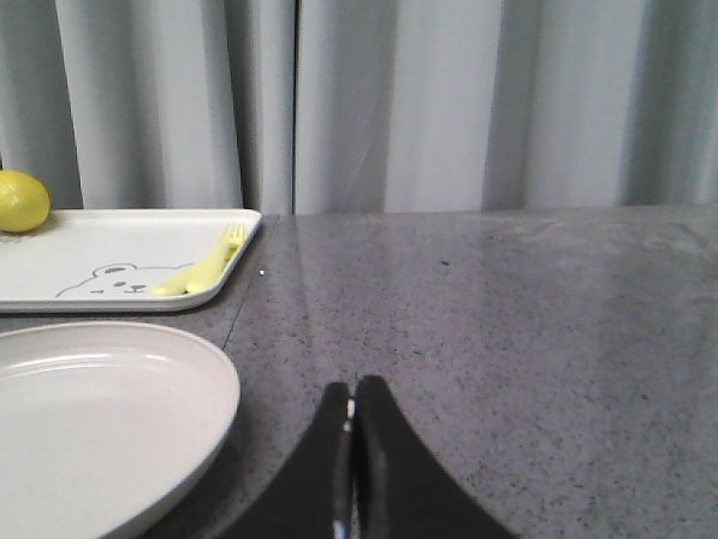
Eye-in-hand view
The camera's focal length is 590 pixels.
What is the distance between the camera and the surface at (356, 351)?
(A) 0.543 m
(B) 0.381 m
(B)
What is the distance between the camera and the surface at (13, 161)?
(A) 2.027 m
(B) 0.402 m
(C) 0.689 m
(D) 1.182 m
(C)
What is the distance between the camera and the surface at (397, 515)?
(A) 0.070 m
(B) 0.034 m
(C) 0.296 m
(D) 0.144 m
(A)
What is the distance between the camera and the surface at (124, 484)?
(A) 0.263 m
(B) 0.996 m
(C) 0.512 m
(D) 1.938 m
(A)
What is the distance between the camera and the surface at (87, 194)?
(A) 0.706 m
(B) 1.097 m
(A)
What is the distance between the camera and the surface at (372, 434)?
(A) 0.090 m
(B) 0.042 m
(A)
